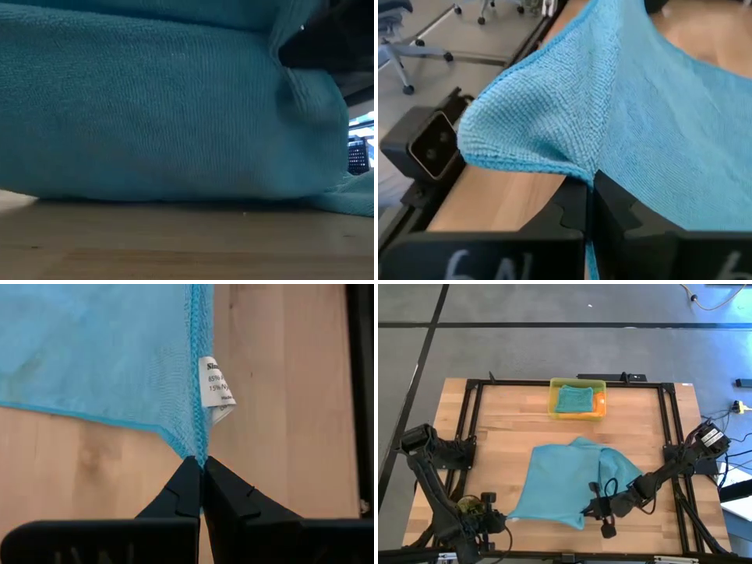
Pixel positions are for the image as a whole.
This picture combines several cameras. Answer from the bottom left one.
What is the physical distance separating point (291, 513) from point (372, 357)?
0.201 meters

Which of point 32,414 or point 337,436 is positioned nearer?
point 337,436

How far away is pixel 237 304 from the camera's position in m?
0.236

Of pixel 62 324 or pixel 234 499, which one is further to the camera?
pixel 62 324

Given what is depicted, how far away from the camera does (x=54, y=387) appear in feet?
0.822

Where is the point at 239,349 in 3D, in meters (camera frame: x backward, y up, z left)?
(-0.228, 0.066, -0.046)

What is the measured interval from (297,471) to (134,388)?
0.514 feet

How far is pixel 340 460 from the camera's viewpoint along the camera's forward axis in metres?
0.199

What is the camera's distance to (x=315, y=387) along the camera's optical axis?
0.211 metres

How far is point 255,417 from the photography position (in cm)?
21.4

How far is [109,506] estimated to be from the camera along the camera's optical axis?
0.221m

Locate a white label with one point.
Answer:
(216, 389)

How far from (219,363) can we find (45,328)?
19.1 centimetres

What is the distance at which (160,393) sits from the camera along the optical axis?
0.228m

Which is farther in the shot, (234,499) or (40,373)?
(40,373)

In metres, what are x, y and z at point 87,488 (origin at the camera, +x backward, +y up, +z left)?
(-0.228, -0.060, 0.092)

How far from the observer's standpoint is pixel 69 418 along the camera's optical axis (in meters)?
0.244

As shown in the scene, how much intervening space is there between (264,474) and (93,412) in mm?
163
